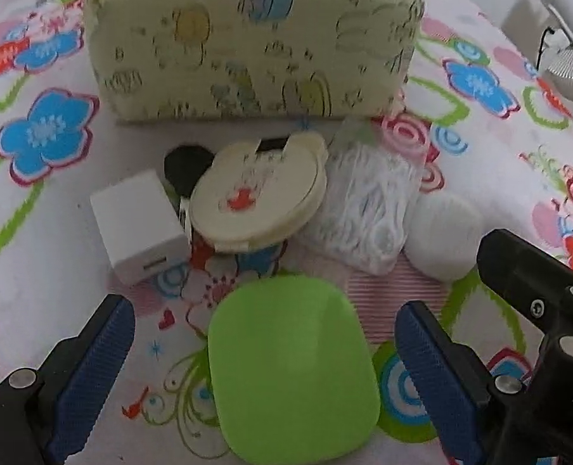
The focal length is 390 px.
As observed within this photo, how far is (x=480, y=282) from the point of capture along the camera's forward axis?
21.1 cm

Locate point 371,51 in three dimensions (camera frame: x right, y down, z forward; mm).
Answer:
(53, -108, 213)

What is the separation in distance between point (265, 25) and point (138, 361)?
7.26 inches

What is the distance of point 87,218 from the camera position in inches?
8.06

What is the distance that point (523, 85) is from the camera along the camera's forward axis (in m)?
0.337

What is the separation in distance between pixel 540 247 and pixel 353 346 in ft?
0.521

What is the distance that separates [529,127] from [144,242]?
330mm

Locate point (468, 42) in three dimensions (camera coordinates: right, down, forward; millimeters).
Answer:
(210, -208, 367)

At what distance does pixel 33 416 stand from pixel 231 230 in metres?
0.127

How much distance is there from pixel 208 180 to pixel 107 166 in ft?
0.231

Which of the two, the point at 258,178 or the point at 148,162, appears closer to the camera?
the point at 258,178

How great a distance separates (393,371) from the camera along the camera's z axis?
18.1 cm

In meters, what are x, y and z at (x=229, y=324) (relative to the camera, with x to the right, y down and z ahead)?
(-0.026, 0.043, 0.176)

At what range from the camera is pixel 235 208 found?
0.189 metres

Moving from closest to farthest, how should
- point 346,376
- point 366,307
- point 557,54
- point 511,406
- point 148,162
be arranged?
point 511,406, point 346,376, point 366,307, point 148,162, point 557,54

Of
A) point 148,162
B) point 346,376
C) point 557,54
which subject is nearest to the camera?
point 346,376

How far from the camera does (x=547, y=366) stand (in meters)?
0.058

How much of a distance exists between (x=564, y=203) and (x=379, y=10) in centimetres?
21.0

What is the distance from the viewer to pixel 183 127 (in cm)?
24.7

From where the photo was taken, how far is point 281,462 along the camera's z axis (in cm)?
14.7

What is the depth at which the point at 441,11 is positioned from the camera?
0.403 m

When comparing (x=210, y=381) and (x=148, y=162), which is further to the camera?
(x=148, y=162)

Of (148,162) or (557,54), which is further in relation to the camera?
(557,54)
